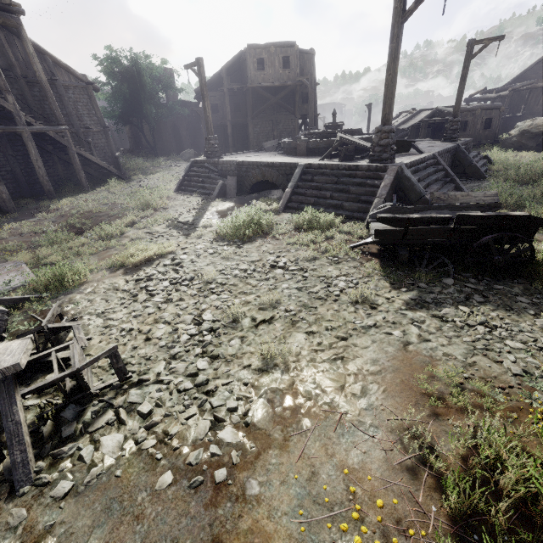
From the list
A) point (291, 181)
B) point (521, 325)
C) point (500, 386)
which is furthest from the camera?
point (291, 181)

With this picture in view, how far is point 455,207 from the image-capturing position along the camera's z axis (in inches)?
269

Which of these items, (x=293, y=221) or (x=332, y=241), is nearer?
(x=332, y=241)

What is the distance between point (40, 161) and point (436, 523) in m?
21.4

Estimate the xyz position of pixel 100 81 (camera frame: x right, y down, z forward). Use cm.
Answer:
(-1783, -1977, 2831)

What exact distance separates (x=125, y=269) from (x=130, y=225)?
13.6 feet

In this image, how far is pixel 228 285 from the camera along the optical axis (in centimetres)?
590

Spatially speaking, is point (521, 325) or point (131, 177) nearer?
point (521, 325)

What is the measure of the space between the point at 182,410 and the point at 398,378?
8.96ft

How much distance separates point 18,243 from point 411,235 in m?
13.9

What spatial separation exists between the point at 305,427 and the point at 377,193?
7.92 meters

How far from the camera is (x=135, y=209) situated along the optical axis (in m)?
11.7

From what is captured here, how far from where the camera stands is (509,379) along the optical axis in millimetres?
3377

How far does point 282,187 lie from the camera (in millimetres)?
12227

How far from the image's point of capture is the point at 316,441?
2881 mm

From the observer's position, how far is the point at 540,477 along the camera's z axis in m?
2.00

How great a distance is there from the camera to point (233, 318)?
485 centimetres

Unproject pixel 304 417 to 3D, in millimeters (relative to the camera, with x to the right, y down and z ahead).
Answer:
(377, 1679, 3133)

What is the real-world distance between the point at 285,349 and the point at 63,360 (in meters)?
3.36

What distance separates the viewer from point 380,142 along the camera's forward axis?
9406 mm

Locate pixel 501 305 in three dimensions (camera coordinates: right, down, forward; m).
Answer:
(3.96, 0.59, 4.69)

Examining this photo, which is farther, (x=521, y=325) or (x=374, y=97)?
(x=374, y=97)

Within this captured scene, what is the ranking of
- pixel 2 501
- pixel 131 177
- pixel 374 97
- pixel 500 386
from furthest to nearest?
pixel 374 97
pixel 131 177
pixel 500 386
pixel 2 501
